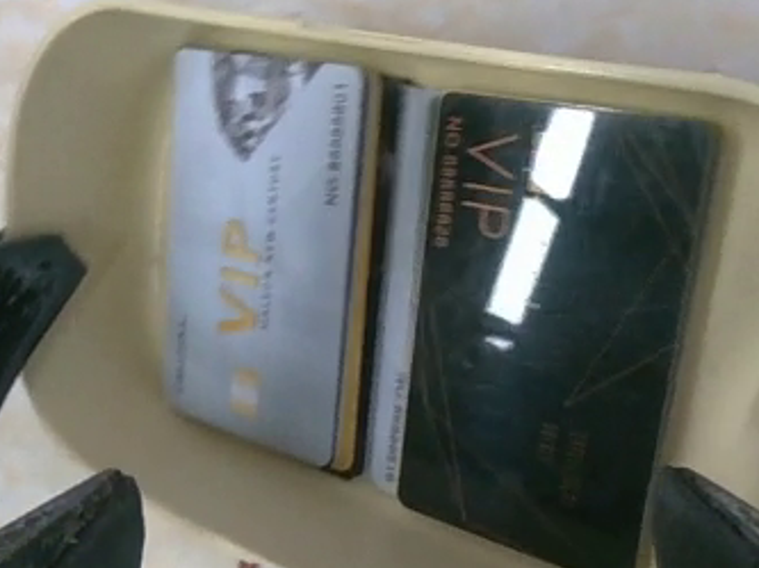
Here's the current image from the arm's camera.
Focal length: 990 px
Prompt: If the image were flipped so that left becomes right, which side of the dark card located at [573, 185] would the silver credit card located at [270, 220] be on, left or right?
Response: Right

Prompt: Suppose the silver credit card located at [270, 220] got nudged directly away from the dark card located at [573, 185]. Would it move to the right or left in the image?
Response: Left

